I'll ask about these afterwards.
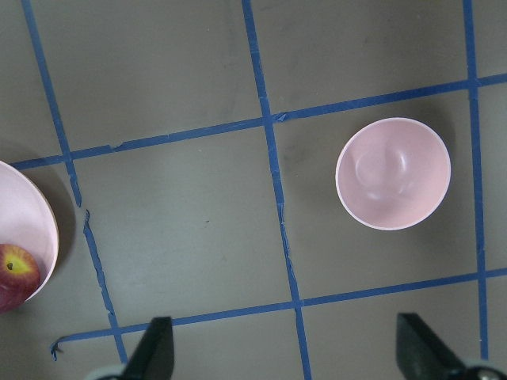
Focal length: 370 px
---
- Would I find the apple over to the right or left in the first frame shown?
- Left.
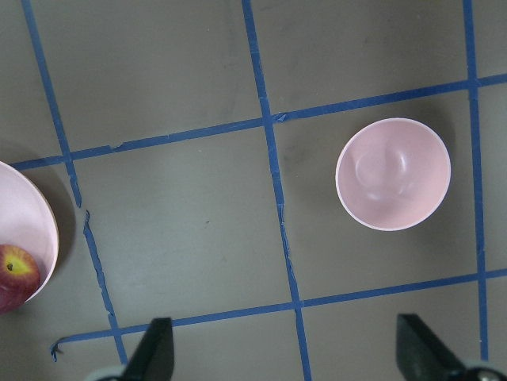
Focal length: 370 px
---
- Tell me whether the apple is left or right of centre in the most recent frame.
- Left.
